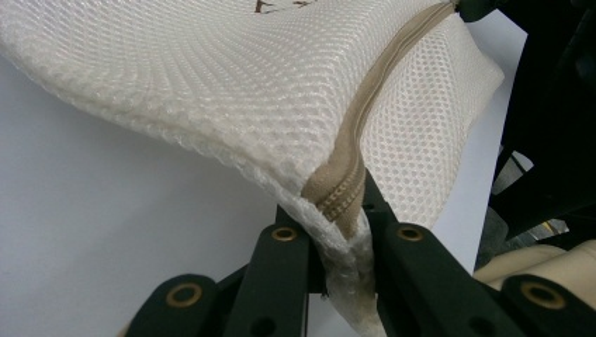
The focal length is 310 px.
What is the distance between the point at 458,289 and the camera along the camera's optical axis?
0.173 ft

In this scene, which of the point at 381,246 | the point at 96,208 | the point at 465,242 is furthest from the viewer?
the point at 465,242

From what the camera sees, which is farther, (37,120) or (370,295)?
(37,120)

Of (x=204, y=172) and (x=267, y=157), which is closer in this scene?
(x=267, y=157)

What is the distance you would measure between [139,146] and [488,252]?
0.28 metres

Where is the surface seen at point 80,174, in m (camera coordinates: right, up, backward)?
(-0.075, -0.002, -0.105)

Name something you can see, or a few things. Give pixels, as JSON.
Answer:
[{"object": "mesh", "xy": [211, 90]}]

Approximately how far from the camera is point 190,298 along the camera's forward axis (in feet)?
0.18

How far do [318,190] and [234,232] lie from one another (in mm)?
53

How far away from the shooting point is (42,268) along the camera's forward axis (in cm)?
8.7

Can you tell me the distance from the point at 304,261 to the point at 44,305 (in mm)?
76

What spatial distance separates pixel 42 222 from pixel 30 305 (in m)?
0.02

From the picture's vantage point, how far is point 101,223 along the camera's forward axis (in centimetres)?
9.9

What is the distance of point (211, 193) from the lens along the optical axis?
4.76 inches

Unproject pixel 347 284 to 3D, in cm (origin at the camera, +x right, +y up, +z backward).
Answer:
(1.3, -2.9, -7.8)

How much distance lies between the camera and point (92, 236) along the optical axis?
3.80 inches

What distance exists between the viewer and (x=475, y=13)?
22.3 cm

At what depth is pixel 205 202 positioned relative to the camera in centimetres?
11.8
